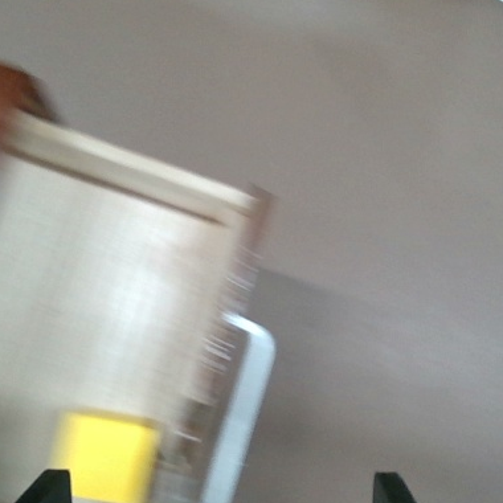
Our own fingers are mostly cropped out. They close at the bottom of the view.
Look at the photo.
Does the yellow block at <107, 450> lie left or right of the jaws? left
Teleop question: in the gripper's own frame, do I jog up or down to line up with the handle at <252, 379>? down
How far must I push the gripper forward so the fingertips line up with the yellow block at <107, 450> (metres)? 0.160 metres
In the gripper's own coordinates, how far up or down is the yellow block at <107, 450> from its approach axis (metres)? down by 0.045 metres
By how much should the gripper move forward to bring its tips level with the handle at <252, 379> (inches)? 13.0 inches
